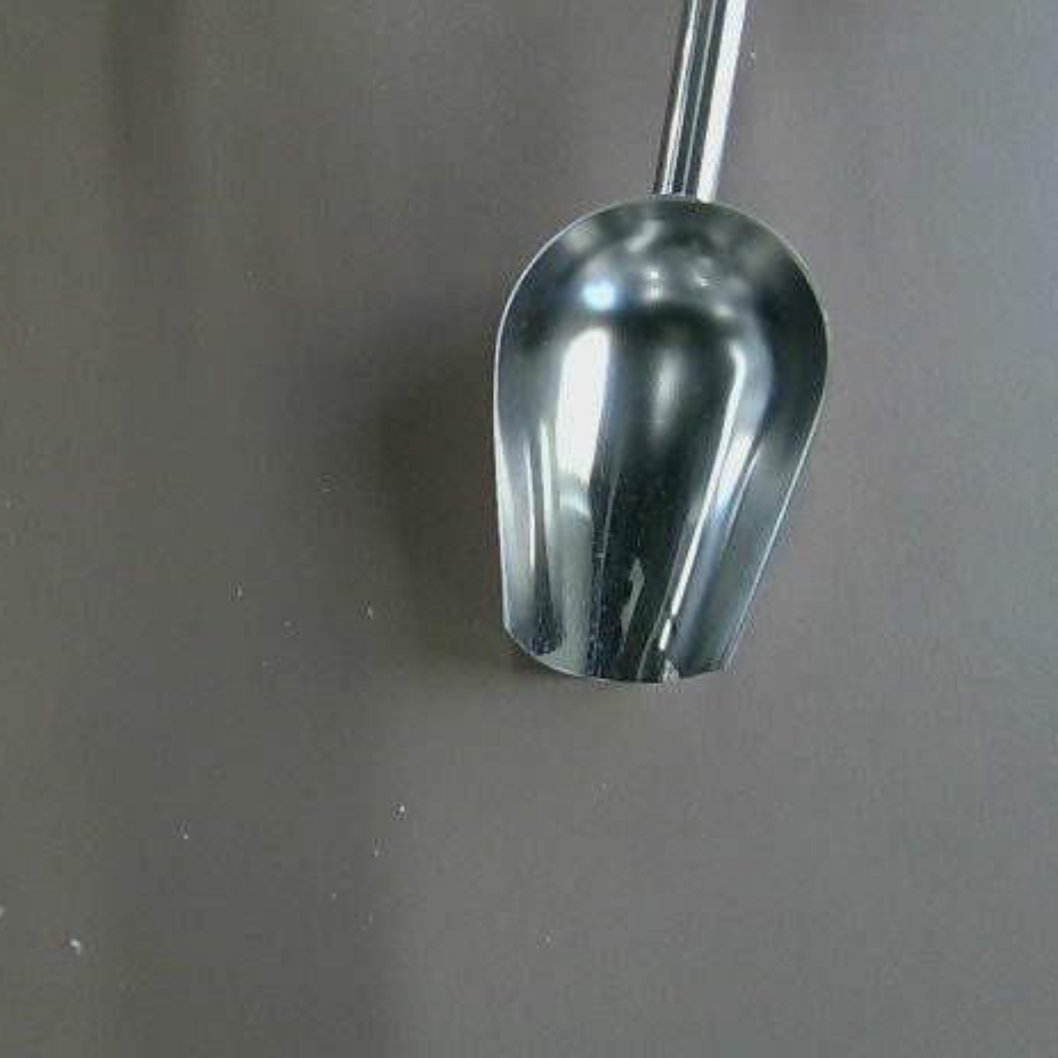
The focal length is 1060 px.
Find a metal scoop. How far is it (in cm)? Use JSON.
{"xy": [654, 451], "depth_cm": 32.2}
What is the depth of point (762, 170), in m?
0.347
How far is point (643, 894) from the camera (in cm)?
33.2
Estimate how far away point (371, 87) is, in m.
0.353
